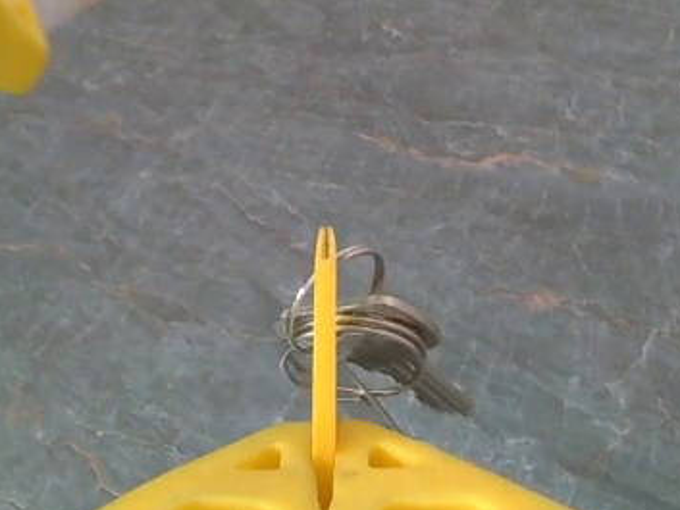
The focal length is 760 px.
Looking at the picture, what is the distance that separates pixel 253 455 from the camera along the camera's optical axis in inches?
3.29

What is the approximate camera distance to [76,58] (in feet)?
2.23

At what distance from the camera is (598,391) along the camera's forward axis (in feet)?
1.33

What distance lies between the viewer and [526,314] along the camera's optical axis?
439mm

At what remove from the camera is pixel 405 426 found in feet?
1.37

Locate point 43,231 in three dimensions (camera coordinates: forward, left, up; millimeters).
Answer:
(558, 221, 18)

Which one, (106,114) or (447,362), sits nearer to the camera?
(447,362)

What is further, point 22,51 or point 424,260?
point 424,260

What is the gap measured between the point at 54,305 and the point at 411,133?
27.5cm

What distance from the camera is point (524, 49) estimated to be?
565 millimetres

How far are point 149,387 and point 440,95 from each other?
11.45 inches

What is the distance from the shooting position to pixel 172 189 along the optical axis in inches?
21.89

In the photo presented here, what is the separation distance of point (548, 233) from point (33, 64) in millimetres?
348

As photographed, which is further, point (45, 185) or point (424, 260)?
point (45, 185)

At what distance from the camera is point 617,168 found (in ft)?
1.59

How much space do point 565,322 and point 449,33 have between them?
273 mm

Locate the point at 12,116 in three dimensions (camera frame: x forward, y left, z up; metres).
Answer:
(0.648, 0.289, 0.122)

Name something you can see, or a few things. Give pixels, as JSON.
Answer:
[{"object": "keyring", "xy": [357, 322]}]
